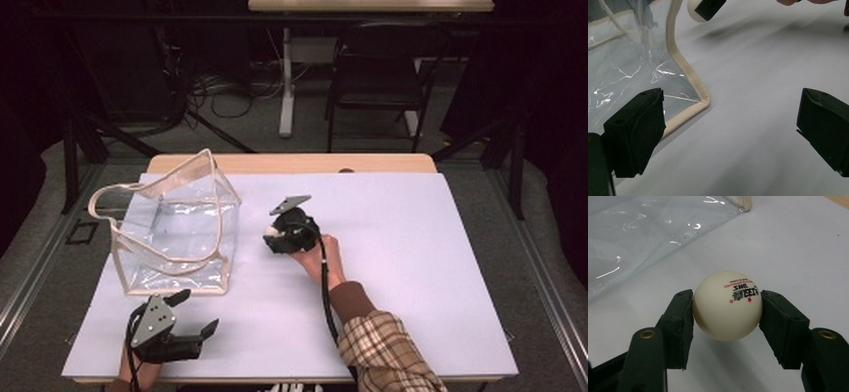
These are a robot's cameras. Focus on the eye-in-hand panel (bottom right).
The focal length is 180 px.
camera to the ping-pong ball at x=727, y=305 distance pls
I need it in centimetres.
roughly 7.3cm
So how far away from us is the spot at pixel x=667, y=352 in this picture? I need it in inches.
roughly 2.8in
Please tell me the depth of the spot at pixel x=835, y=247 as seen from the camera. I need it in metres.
roughly 0.186m
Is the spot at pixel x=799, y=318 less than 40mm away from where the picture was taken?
no
